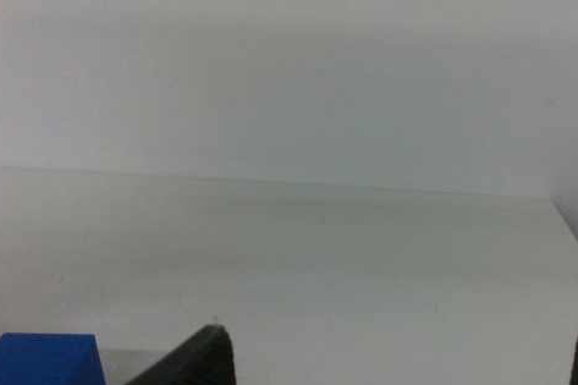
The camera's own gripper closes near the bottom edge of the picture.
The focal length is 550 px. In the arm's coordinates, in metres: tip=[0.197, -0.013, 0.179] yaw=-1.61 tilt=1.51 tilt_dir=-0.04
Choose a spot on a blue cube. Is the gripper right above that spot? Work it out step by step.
Blue cube: at (44, 379)
Spot straight below the gripper: below the picture
Gap right in the picture ≈ -0.166 m
Gap up in the picture ≈ 0.126 m
Picture right, in the arm's axes = (cos(yaw), sin(yaw)) = (cos(-1.61), sin(-1.61)) = (-0.039, -0.999)
Picture up, in the arm's axes = (-sin(yaw), cos(yaw)) = (0.999, -0.039)
Move = gap right * picture right + gap up * picture up = -0.166 * (-0.039, -0.999) + 0.126 * (0.999, -0.039) = (0.132, 0.161) m
Target = tip + move = (0.197, -0.013) + (0.132, 0.161) = (0.329, 0.148) m
Length of the move = sqrt(0.132^2 + 0.161^2) = 0.208 m
Lined up (within 0.02 m)? 0.208 >= 0.02, so no
